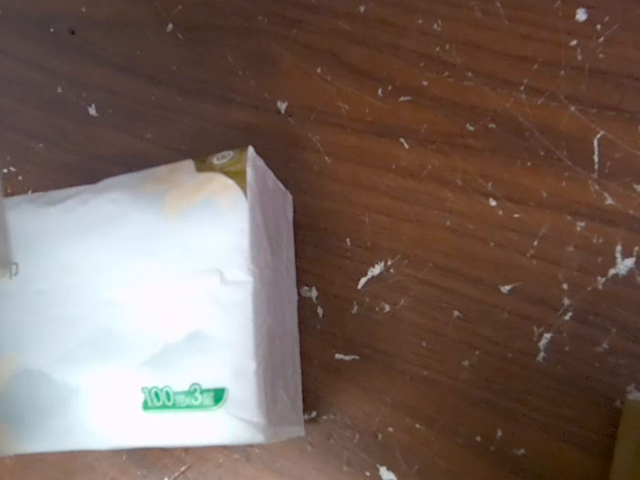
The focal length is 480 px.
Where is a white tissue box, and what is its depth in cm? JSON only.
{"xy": [132, 341], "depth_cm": 15.6}
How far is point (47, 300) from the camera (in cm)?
16.3
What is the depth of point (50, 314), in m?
0.163
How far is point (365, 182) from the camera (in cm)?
20.5
